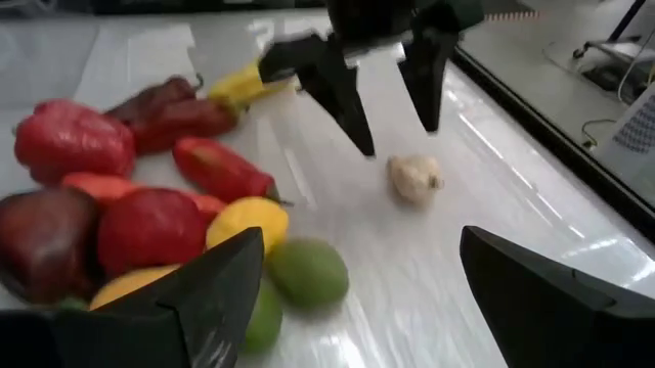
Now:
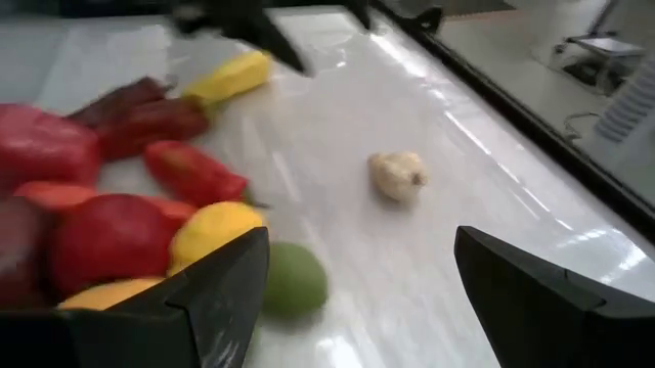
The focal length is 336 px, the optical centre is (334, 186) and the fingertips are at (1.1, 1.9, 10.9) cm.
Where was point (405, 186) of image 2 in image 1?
[423, 190]
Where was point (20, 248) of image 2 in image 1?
[69, 234]
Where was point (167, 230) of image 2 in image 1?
[201, 223]
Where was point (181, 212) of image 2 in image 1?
[213, 206]
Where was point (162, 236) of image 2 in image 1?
[196, 228]
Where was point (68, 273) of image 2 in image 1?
[111, 258]
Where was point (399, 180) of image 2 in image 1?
[417, 183]
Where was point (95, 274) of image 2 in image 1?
[137, 260]
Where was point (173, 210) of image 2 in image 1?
[205, 204]
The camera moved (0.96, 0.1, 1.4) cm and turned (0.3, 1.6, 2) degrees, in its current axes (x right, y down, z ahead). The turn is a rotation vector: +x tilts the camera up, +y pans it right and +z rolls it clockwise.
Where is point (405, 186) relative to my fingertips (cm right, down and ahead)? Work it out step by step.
In image 1: (423, 190)
Lens distortion: small
Corrected for the turn = (423, 190) rotated by (-0.3, -1.6, -2) degrees = (413, 189)
Shift in x = 413 - 405 = 8 px, too small to triangulate
Depth ≈ 30.2 cm
Right of the camera = (x - centre x) · depth / focal length = (405 - 334) · 30.2 / 336 = 6.4 cm
Down from the camera = (y - centre y) · depth / focal length = (186 - 186) · 30.2 / 336 = 0.0 cm
From the fingertips = (right, down, depth) - fingertips = (6.4, 0.0, 30.2) - (1.1, 1.9, 10.9) = (5.3, -1.9, 19.3) cm
Is that point where the fingertips would close? no
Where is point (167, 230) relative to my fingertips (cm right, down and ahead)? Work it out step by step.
In image 1: (201, 223)
Lens distortion: small
Corrected for the turn = (201, 223) rotated by (-0.3, -1.6, -2) degrees = (191, 230)
Shift in x = 191 - 167 = 24 px
Pixels from centre = 191 - 334 = -143 px
Depth = (focal length · move right - pixels from centre · move ahead) / shift = (336 · 0.96 - (-143) · 1.4) / 24 = (322.56 - (-200.2)) / 24 = 522.76 / 24 = 21.8 cm
Right of the camera ≈ -11.0 cm
Down from the camera ≈ 2.9 cm
From the fingertips = (right, down, depth) - fingertips = (-11.0, 2.9, 21.8) - (1.1, 1.9, 10.9) = (-12.1, 1.0, 10.9) cm
Is that point where the fingertips would close? no
